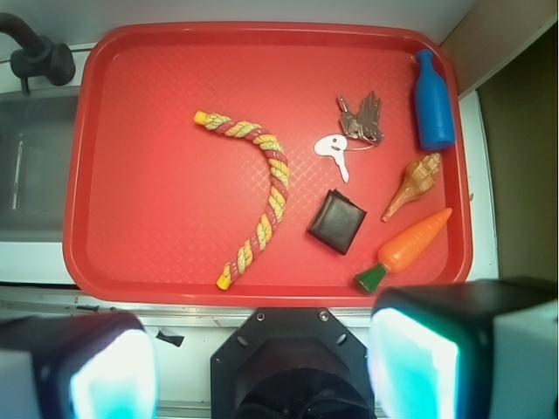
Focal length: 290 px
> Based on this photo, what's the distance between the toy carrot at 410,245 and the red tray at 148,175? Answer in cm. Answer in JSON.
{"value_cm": 27.6}
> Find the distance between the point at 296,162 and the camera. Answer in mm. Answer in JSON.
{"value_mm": 304}
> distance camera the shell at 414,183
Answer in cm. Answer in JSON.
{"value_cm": 28.4}
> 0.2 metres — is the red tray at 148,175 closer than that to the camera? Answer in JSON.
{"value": false}
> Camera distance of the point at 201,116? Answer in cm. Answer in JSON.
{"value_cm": 29.6}
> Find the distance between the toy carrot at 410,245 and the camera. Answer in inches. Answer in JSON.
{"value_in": 11.0}
